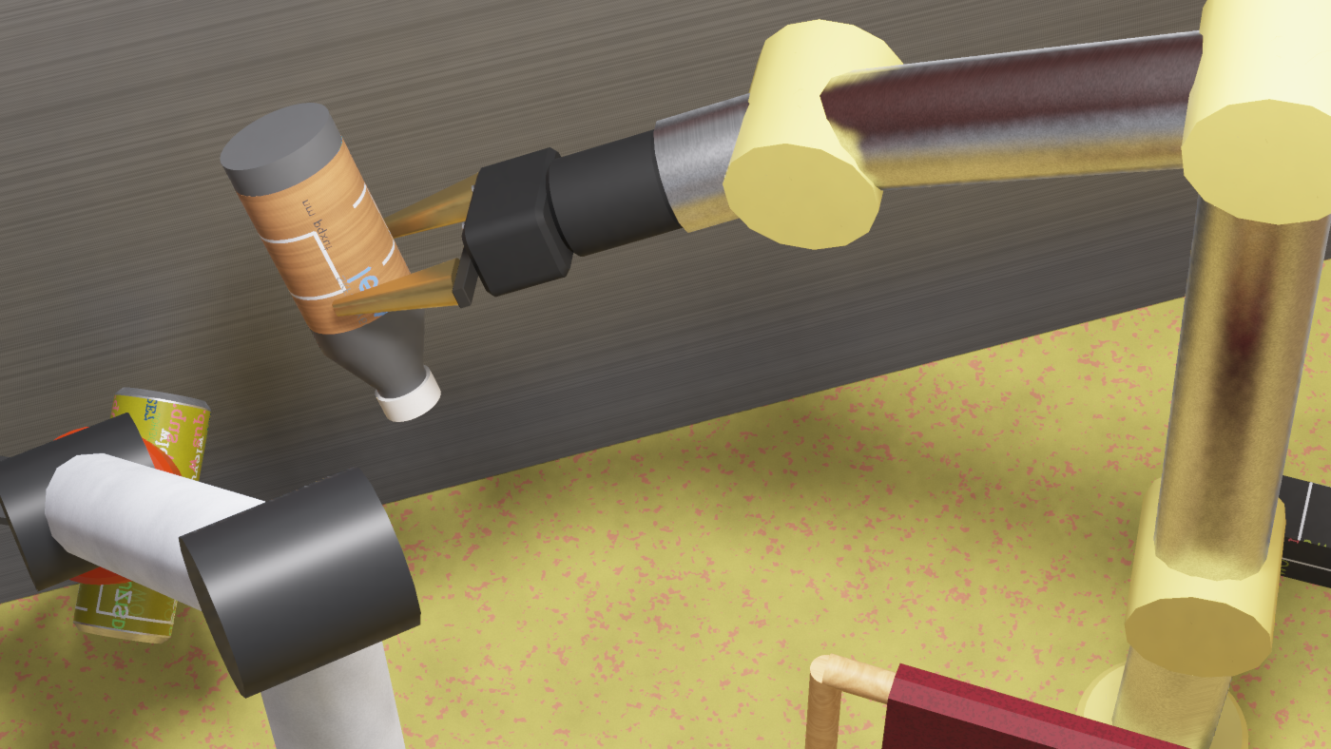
> How wide should I open the fingers to get around the bottle? In m, please.
Approx. 0.06 meters
> how long the bottle is? In m, please.
Approx. 0.17 meters
> Tell me the distance from the camera to the bottle. In m, please.
Approx. 1.28 meters
